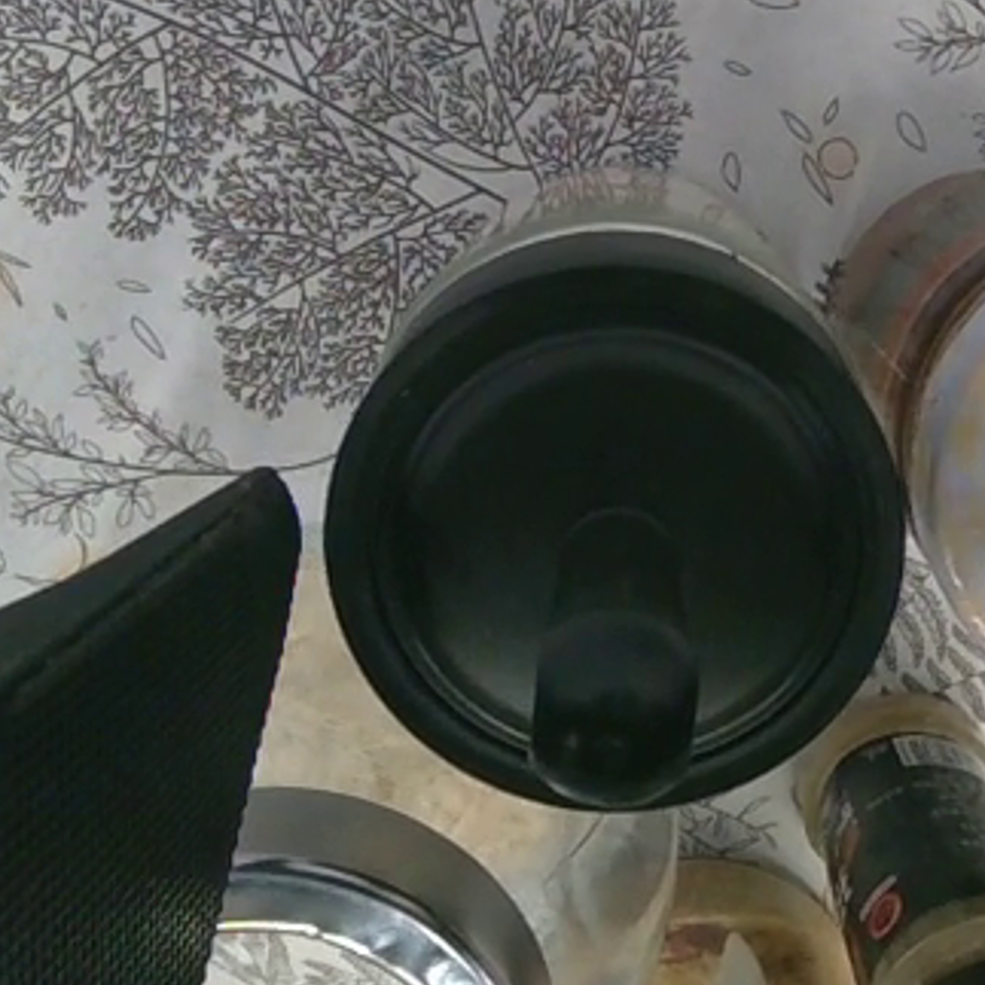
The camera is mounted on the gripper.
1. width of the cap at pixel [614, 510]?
5.9 cm
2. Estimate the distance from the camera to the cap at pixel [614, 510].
13.1 cm
